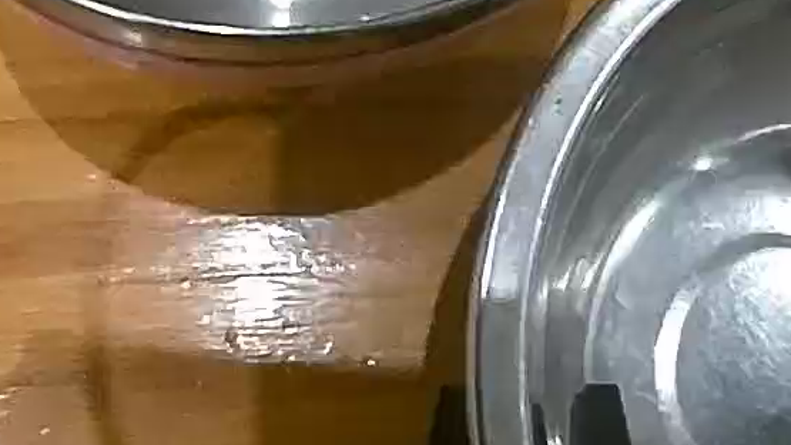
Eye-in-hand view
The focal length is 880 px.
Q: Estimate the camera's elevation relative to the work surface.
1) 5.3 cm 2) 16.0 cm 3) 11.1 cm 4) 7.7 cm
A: 2
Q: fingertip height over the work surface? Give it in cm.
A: 3.0 cm
